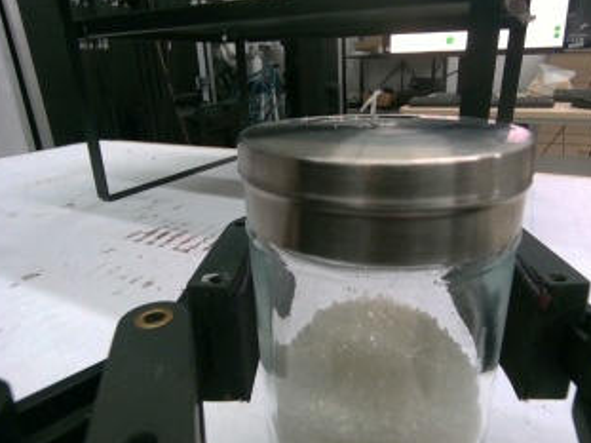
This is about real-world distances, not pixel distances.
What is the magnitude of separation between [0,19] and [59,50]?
0.213 metres

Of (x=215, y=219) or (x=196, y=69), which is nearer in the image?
(x=215, y=219)

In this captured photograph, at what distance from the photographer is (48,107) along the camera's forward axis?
1.871m

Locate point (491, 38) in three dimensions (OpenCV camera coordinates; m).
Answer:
(0.093, -0.087, 0.187)

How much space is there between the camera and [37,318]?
0.211m

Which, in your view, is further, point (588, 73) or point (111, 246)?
point (588, 73)

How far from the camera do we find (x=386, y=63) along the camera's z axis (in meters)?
3.145

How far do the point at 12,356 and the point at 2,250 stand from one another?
0.141 meters

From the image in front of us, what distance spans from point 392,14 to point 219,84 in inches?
102.58

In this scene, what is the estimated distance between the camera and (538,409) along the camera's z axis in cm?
13.5

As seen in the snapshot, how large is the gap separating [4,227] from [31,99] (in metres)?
1.795

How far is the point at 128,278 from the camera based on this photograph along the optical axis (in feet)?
0.799

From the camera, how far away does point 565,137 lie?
6.384 feet

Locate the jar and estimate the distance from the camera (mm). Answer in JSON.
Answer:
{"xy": [384, 307], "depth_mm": 51}

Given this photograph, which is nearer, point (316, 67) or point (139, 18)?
point (139, 18)

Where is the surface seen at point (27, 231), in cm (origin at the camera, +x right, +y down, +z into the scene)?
(-20.0, 0.7, 32.7)

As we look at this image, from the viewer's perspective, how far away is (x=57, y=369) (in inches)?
6.84

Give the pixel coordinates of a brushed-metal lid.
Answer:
(386, 168)

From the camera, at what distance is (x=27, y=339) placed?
19.5 centimetres
